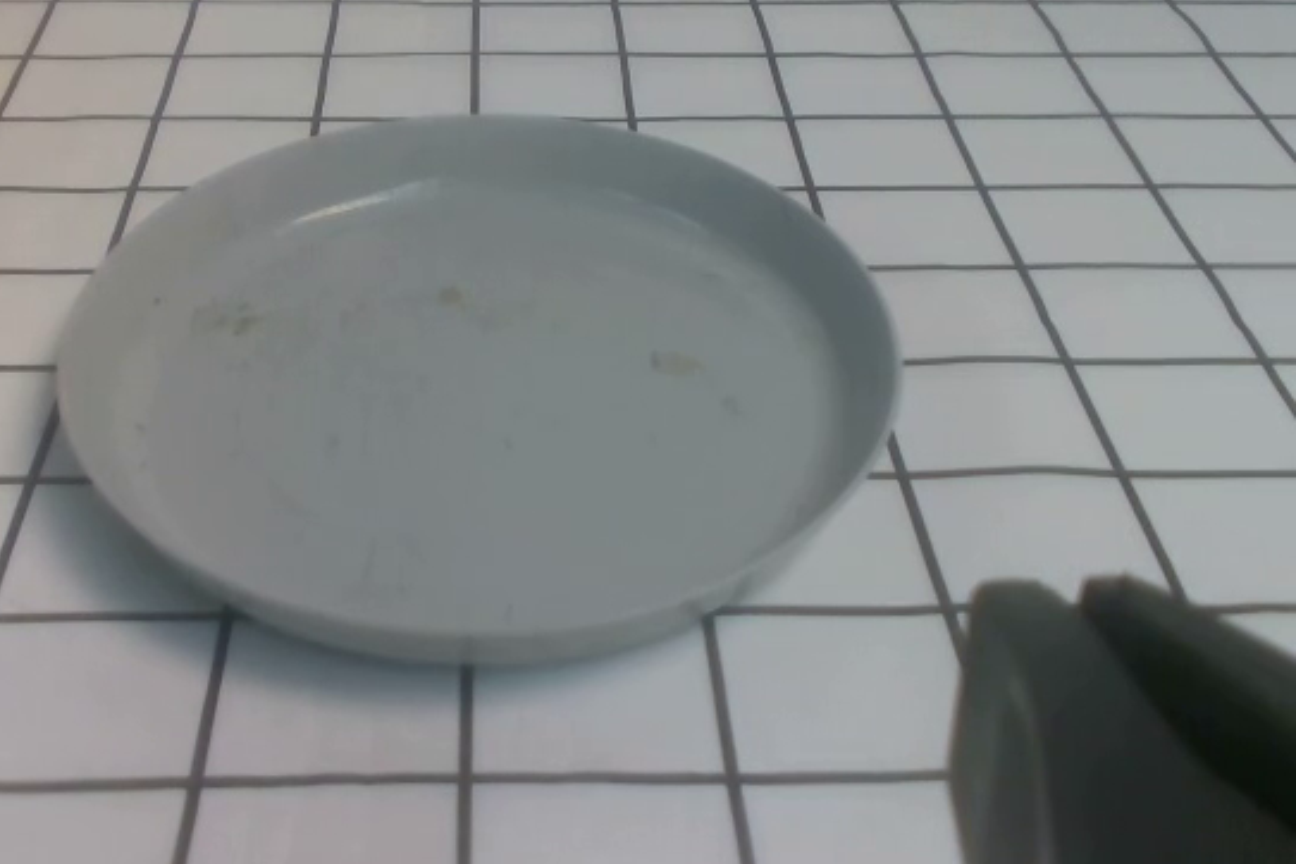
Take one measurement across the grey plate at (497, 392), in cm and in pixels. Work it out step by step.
Physical size ≈ 18.9 cm
Edge pixels: (60, 390), (896, 390)
Apparent size = 896 - 60 = 836 px
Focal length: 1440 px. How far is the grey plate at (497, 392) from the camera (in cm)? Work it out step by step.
Depth = focal length · physical size / apparent size = 1440 · 18.9 / 836 = 32.6 cm
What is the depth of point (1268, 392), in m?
0.360
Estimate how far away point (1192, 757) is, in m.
0.089
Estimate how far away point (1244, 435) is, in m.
0.348
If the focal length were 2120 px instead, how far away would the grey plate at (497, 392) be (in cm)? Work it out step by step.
Depth = focal length · physical size / apparent size = 2120 · 18.9 / 836 = 47.9 cm
